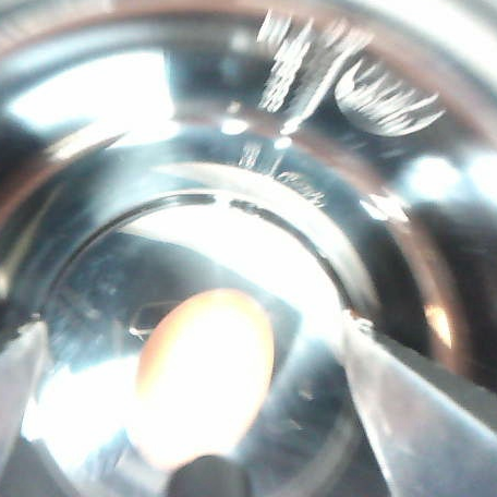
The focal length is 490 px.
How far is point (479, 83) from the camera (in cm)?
13.1
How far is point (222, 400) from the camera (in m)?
0.153
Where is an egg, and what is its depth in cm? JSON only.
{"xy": [207, 358], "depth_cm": 16.0}
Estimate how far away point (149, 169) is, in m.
0.180
